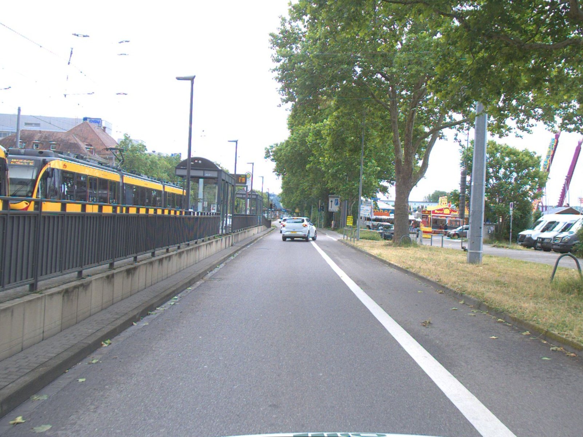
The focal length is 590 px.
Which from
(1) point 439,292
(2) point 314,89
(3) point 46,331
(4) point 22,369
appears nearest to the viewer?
(4) point 22,369

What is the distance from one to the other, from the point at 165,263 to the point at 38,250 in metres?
6.07

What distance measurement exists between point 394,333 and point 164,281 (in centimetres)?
604

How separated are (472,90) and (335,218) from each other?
2397 inches

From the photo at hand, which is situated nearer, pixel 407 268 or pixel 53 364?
pixel 53 364

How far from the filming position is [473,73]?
14.9m

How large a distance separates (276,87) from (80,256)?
26.7m

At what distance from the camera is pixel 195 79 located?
17.0 meters

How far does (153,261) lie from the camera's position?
1135 cm

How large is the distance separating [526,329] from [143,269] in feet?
21.0

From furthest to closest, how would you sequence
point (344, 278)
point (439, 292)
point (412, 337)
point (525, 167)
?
1. point (525, 167)
2. point (344, 278)
3. point (439, 292)
4. point (412, 337)

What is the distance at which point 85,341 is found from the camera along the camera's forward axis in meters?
6.56

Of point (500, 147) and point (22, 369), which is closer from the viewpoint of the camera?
point (22, 369)

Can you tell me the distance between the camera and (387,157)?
5855 cm

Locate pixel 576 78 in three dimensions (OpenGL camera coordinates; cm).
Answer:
(815, 382, -1660)

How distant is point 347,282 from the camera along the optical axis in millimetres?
14197

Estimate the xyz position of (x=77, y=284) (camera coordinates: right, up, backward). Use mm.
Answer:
(-2618, -770, -7276)

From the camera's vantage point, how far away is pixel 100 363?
6.09 m

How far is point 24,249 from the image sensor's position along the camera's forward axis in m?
6.04

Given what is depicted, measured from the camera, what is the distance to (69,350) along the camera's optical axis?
6057 millimetres

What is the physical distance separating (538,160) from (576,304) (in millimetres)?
45260

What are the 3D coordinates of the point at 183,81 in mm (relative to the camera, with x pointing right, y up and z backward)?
(-3119, 3774, -17043)

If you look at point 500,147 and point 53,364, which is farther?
point 500,147
